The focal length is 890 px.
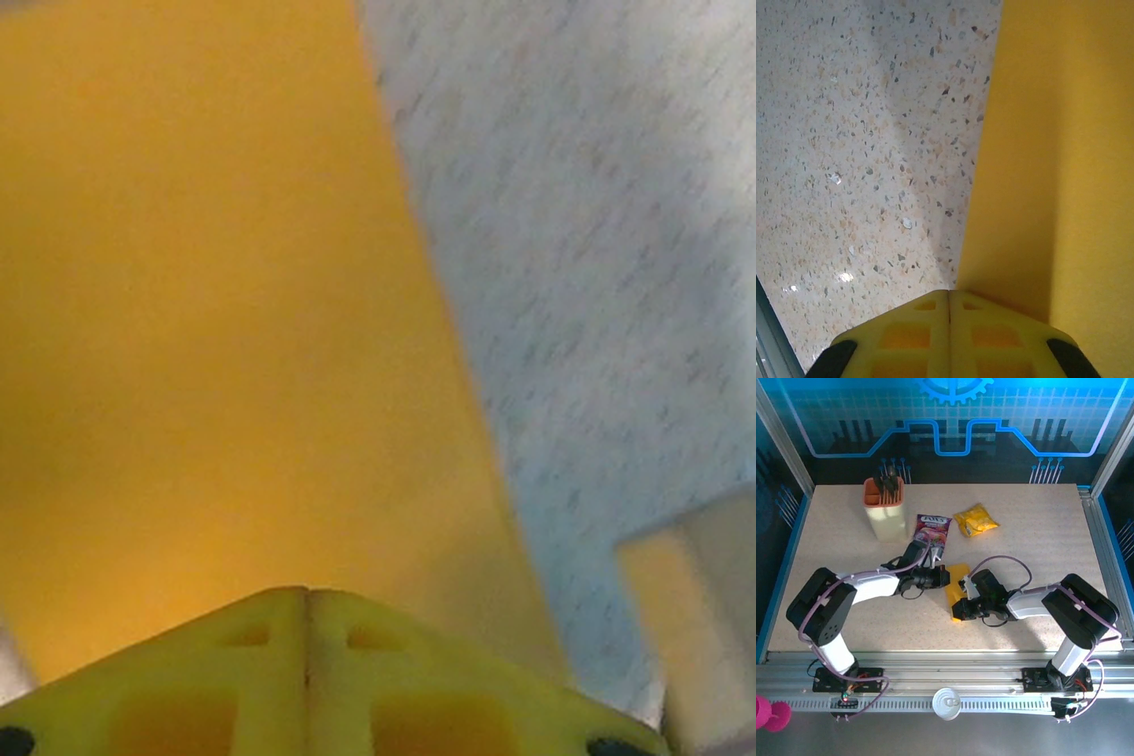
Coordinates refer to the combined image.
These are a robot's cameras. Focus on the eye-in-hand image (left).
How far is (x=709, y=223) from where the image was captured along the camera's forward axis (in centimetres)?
24.8

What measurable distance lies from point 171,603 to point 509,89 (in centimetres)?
12.4

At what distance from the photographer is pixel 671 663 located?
0.109 meters

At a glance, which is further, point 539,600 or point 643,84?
point 643,84

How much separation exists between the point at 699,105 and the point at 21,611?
212 millimetres

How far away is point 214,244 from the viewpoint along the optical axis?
13.7cm

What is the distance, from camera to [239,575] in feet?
0.477

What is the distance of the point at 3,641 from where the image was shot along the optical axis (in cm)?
11.9

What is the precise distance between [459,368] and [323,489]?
0.041 m

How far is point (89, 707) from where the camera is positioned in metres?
0.068

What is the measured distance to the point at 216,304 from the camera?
5.43 inches

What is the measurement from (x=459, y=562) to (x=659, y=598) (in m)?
0.070

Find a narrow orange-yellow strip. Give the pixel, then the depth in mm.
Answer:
[137, 276], 127 mm

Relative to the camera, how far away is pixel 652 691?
23.8 centimetres

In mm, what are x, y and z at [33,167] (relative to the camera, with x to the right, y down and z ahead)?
(-47, -29, 115)

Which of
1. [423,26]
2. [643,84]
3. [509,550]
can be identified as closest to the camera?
[423,26]

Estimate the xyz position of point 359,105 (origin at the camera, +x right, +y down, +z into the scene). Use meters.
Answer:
(-0.003, -0.049, 0.156)

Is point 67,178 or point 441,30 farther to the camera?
point 441,30
